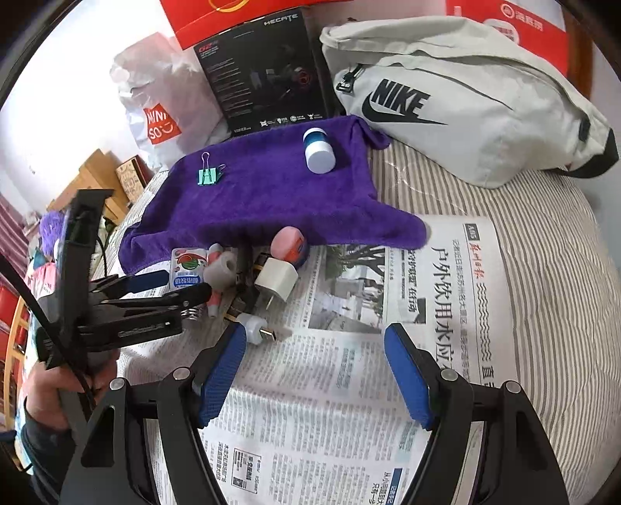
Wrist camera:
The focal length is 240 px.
Q1. In this photo, does the spot at pixel [484, 159] lie less than 30cm from the point the shot was taken from? Write 1 for yes and 0 for no.
A1. 1

Q2. Depth of the spot at pixel [409, 268] from the viewer?
A2. 20.0cm

Q3. depth of the spot at pixel [163, 336]
A3. 13.8cm

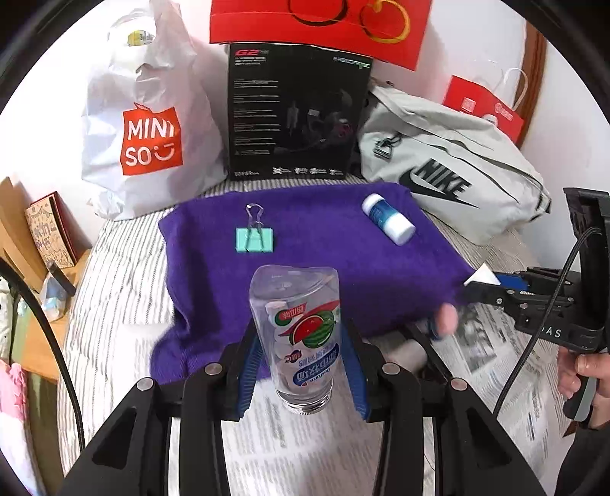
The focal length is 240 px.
Q4. In this photo, does the spot at pixel [111, 192] lie less than 50cm from the point the shot was taken from? Write 1 for yes and 0 for no.
A4. 1

Q5. Depth of the spot at pixel [355, 359] from the viewer?
A5. 8.2cm

Q6. depth of the spot at pixel [150, 101]
A6. 15.9cm

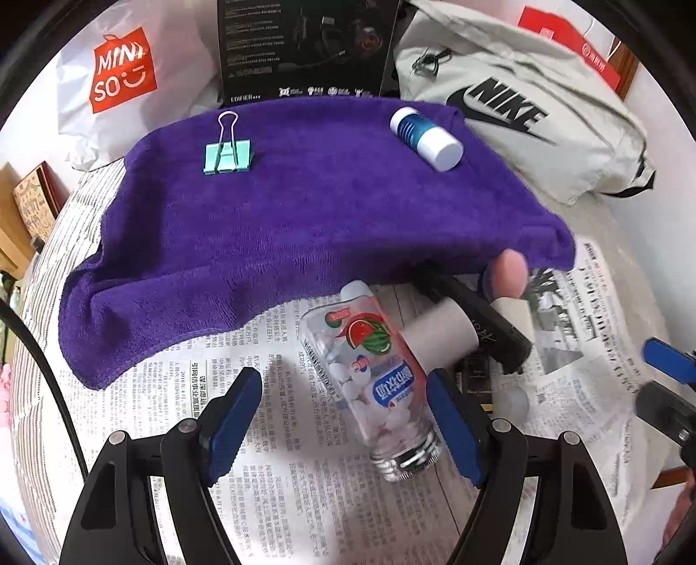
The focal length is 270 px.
Q7. In this photo, does the spot at pixel [277, 256] lie less than 20cm from the point the shot was taken from? Write 1 for yes and 0 for no.
A7. 1

Q8. Depth of the spot at pixel [425, 440] from the viewer?
A8. 9.4cm

Q9. depth of the spot at pixel [409, 119]
A9. 21.0cm

